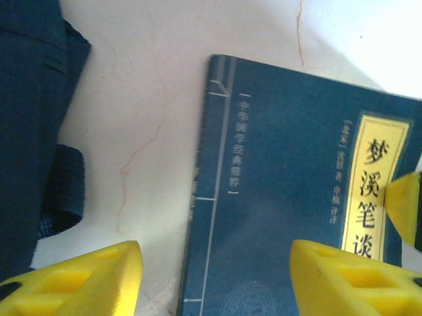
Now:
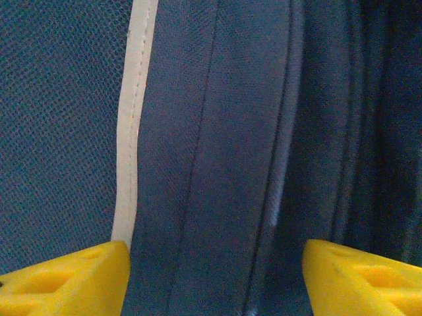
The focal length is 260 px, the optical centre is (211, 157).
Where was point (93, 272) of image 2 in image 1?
on the gripper
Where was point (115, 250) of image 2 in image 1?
on the gripper
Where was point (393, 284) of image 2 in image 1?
on the gripper
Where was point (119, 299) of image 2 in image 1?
on the gripper
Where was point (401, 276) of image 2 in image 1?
on the gripper
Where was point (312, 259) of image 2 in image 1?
on the gripper
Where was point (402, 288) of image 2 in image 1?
on the gripper
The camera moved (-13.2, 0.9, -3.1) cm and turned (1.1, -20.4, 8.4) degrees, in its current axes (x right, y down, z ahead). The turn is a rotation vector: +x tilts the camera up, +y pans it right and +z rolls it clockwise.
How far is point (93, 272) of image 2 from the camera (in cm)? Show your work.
Match in image 1: it moves with the camera, so can't triangulate
Depth ≈ 7.0 cm
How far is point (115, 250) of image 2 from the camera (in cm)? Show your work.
Match in image 1: it moves with the camera, so can't triangulate
Depth ≈ 8.3 cm
